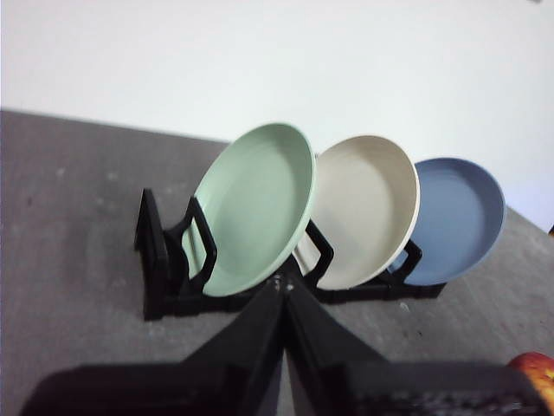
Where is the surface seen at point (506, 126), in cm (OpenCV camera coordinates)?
(62.8, -23.0, 111.1)

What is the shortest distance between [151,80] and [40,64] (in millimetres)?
170

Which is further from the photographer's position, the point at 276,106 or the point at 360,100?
the point at 360,100

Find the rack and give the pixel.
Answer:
[169,261]

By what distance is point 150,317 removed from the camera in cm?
37.7

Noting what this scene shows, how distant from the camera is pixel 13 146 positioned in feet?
1.824

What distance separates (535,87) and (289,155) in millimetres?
956

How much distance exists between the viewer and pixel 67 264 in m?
0.404

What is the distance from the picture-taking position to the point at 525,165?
124.8 centimetres

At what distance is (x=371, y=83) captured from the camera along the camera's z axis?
0.881 meters

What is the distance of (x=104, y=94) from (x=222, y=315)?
1.599ft

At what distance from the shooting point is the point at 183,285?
404 millimetres

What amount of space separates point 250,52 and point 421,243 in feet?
1.553

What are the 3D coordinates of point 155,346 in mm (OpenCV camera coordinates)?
(-116, 124, 357)

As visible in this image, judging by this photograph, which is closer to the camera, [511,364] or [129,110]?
[511,364]

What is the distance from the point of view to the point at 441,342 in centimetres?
48.4

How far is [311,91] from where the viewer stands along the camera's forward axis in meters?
0.839

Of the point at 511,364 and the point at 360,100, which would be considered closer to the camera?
the point at 511,364
